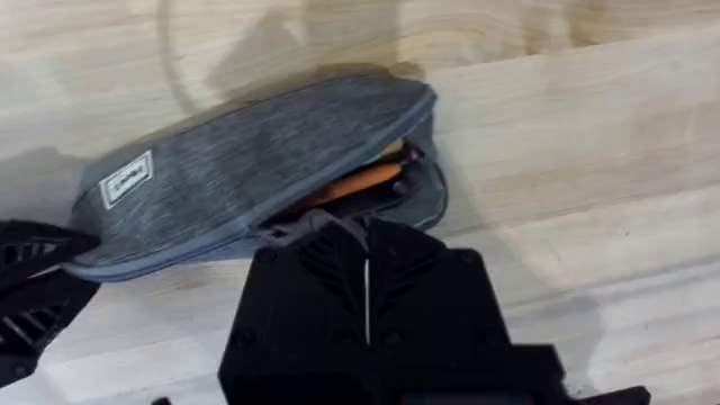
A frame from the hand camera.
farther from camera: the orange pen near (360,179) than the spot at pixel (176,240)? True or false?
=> true
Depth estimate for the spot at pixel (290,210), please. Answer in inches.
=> 9.2 in
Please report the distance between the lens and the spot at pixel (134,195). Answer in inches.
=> 9.1 in
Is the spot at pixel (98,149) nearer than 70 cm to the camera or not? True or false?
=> true
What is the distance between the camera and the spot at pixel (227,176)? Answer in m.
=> 0.220 m
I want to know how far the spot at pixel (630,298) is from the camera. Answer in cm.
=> 40.2 cm
